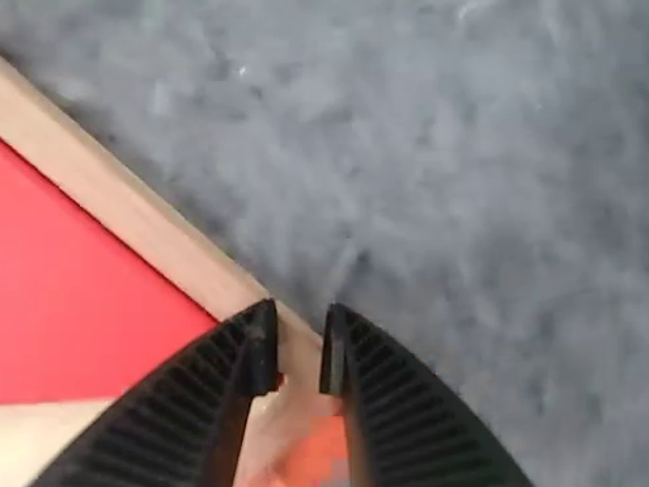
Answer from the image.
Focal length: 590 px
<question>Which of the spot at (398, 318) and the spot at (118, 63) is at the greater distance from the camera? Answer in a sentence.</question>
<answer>Of the spot at (398, 318) and the spot at (118, 63), the more remote from the camera is the spot at (398, 318).</answer>
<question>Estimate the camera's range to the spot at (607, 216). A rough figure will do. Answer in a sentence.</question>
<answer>The camera sees the spot at (607, 216) at a depth of 5 in.</answer>
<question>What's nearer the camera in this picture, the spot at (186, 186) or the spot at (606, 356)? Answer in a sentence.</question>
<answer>Between the spot at (606, 356) and the spot at (186, 186), the nearer to the camera turns out to be the spot at (186, 186).</answer>
